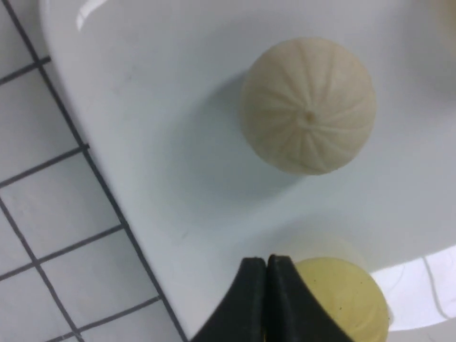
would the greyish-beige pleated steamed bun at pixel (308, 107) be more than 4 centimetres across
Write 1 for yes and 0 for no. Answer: 1
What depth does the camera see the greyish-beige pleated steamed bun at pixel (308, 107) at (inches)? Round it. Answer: I'd say 6 inches.
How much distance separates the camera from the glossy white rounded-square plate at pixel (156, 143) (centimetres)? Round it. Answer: It's 18 centimetres away.
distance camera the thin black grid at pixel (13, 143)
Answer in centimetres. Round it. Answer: The thin black grid at pixel (13, 143) sits about 20 centimetres away.
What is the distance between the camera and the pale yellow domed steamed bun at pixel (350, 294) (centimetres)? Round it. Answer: About 17 centimetres.
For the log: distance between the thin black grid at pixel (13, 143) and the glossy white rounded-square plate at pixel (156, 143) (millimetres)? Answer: Estimated: 71 millimetres.
